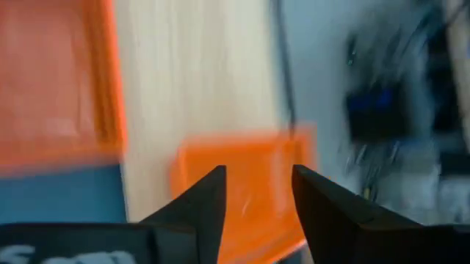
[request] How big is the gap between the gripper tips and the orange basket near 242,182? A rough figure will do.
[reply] 179 mm.
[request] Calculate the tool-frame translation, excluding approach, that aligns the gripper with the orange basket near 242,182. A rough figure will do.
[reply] Left: 3 mm and down: 100 mm.
